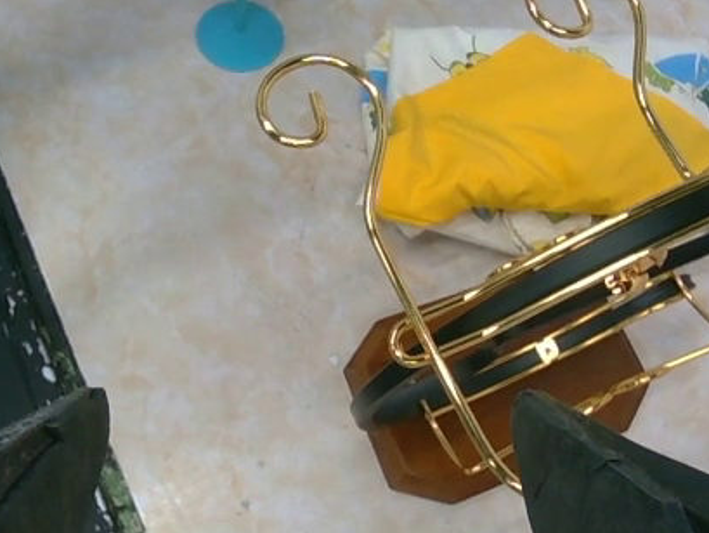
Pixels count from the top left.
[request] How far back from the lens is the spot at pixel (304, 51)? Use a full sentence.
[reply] The camera sees the spot at pixel (304, 51) at a depth of 59.1 cm.
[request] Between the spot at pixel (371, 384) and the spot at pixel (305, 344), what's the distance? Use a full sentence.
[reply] The Euclidean distance from the spot at pixel (371, 384) to the spot at pixel (305, 344) measures 19.7 cm.
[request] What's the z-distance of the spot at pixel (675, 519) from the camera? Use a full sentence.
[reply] The camera sees the spot at pixel (675, 519) at a depth of 8.4 cm.
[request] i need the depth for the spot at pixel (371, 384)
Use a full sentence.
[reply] The camera's distance to the spot at pixel (371, 384) comes out to 29.8 cm.
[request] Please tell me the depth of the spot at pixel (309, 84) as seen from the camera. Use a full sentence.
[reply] Along the camera's viewing axis, the spot at pixel (309, 84) is 57.9 cm out.
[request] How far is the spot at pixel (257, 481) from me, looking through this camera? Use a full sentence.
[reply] The spot at pixel (257, 481) has a depth from the camera of 44.8 cm.
